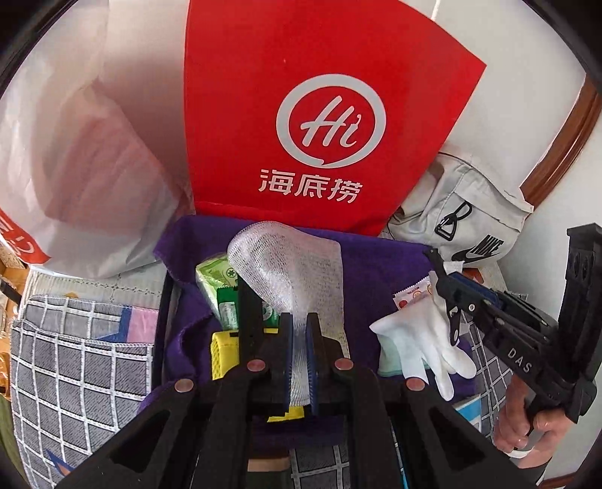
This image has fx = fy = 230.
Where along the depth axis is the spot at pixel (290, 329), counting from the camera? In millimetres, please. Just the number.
105
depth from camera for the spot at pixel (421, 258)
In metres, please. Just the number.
0.284
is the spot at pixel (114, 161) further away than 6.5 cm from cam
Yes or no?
Yes
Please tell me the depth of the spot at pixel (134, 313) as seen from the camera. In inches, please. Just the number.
7.4
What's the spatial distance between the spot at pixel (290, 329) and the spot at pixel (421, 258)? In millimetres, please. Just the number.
251
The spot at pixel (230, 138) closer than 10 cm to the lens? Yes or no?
No
